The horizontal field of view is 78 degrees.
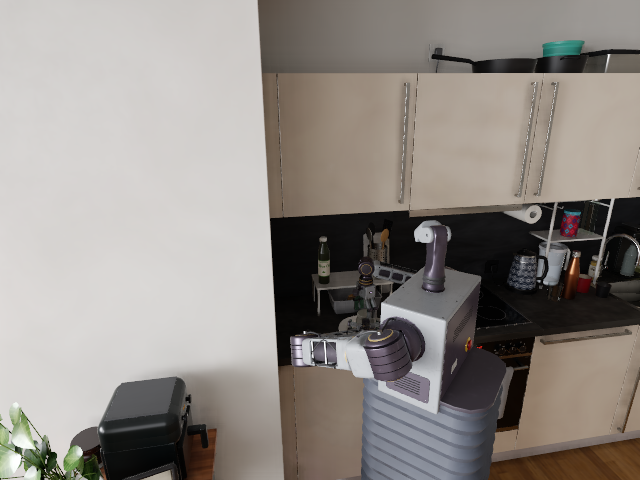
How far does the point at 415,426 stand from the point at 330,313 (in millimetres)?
981

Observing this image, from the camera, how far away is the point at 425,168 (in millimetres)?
1831

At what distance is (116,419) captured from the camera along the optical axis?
1.079 meters

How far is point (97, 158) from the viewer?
1.076m

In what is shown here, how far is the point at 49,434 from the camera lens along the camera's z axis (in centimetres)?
131.2

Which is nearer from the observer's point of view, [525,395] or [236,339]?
[236,339]

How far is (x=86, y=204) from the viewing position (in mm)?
1108

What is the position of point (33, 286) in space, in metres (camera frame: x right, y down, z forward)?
(-0.834, 0.135, 1.153)

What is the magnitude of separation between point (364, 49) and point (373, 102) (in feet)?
1.422

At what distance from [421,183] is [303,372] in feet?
3.361

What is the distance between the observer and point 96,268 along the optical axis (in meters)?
1.168

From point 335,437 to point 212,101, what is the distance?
1.641 meters

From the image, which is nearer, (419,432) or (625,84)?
(419,432)

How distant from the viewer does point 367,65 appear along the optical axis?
197.9 centimetres

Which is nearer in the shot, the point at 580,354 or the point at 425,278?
the point at 425,278

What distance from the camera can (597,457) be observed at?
230.5 centimetres

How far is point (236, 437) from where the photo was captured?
1.444 m

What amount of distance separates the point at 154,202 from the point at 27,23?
50.8 cm

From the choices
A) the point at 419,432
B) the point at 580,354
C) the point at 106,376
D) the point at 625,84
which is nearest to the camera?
the point at 419,432

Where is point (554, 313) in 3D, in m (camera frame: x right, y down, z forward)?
(1.225, 0.384, 2.070)

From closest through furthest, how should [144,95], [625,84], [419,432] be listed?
[144,95] → [419,432] → [625,84]

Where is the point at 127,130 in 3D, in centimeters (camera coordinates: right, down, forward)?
(-51.8, -29.5, 106.7)

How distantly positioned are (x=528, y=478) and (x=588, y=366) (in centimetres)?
70.6
